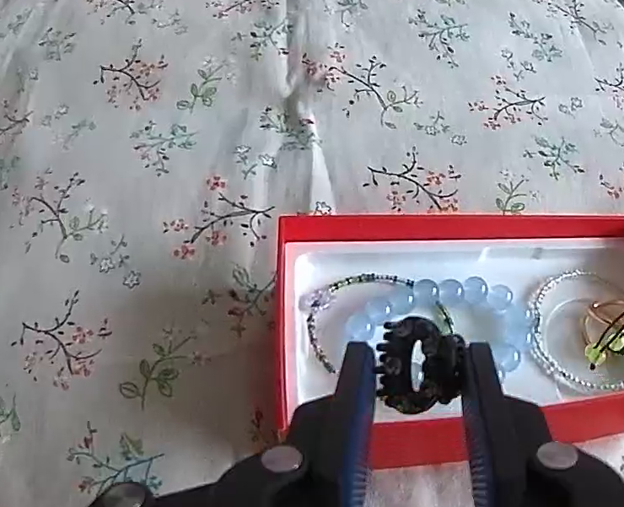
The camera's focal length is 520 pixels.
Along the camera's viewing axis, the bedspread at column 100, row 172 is 29 cm out.
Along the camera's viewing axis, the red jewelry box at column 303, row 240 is 22 cm out.
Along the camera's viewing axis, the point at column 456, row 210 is 28 cm out.
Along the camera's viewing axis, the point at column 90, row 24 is 36 cm out.
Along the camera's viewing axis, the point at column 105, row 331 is 24 cm out.
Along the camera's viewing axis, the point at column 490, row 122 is 33 cm out.
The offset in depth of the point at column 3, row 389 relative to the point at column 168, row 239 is -5 cm.
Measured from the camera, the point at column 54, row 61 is 35 cm away.
